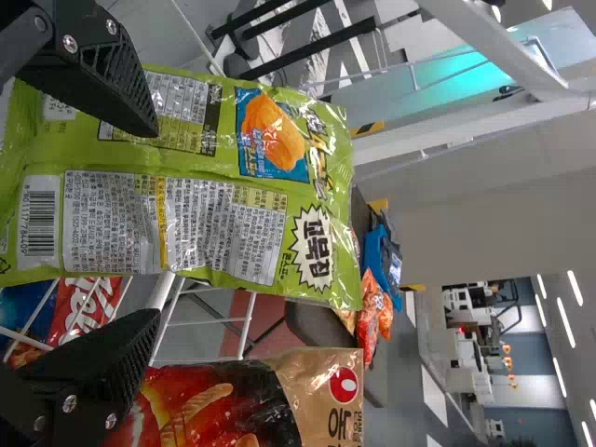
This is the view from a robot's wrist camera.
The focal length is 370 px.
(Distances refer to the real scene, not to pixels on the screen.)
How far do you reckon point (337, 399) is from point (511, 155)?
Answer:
172.7 cm
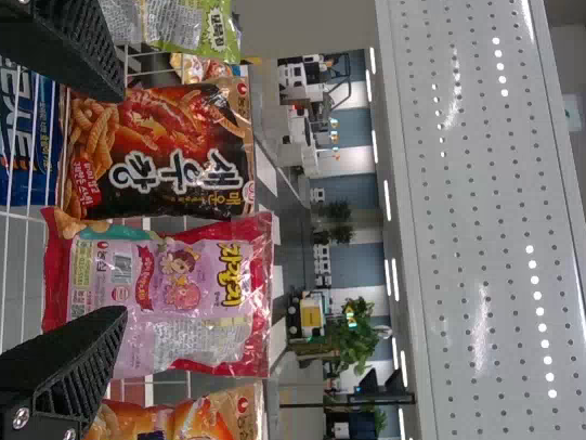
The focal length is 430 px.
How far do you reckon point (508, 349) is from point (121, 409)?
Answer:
37.2 cm
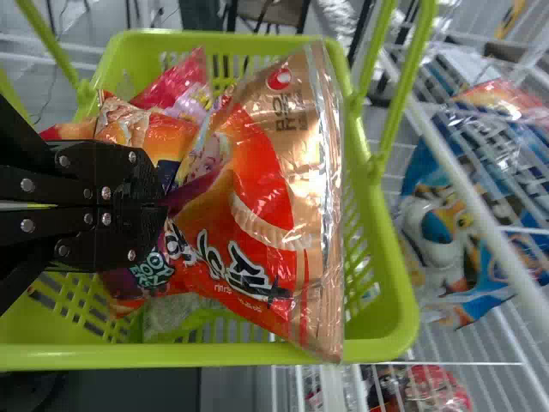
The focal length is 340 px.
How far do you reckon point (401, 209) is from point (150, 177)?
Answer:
43.1 cm
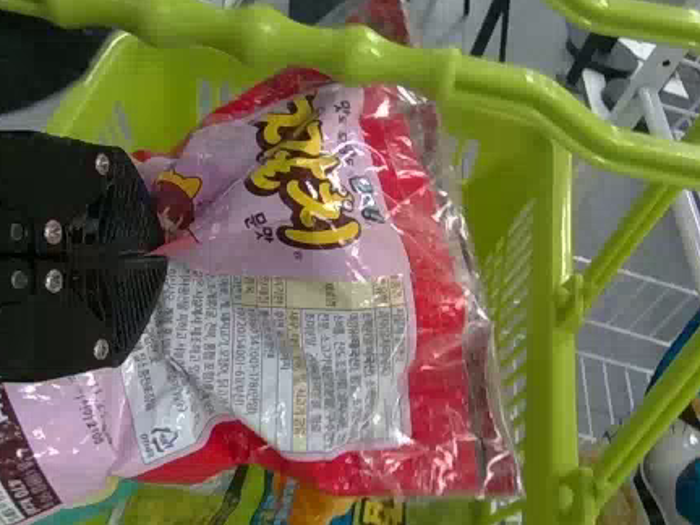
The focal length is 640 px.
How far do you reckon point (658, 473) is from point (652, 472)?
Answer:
0.6 cm
